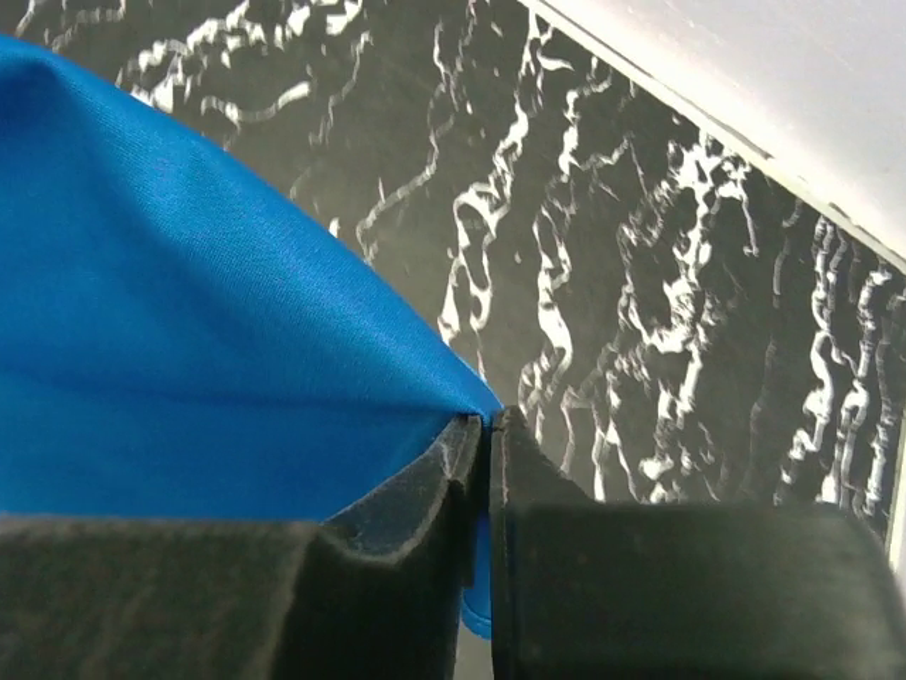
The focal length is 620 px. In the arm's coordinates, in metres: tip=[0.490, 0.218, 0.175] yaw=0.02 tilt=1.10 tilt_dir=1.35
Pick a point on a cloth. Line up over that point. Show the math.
Cloth: pixel (180, 367)
Spot straight below the gripper: (357, 436)
Offset right in the picture ≈ -0.069 m
Offset up in the picture ≈ 0.014 m
Picture right, in the arm's axes = (cos(yaw), sin(yaw)) = (cos(0.02), sin(0.02)) = (1.000, 0.020)
Picture up, in the arm's axes = (-sin(yaw), cos(yaw)) = (-0.020, 1.000)
Move = offset right * picture right + offset up * picture up = -0.069 * (1.000, 0.020) + 0.014 * (-0.020, 1.000) = (-0.069, 0.013) m
Goal = tip + move = (0.490, 0.218) + (-0.069, 0.013) = (0.421, 0.231) m
Distance to move = sqrt((-0.069)^2 + 0.013^2) = 0.070 m
Lined up already (within 0.02 m)? 0.070 >= 0.02, so no
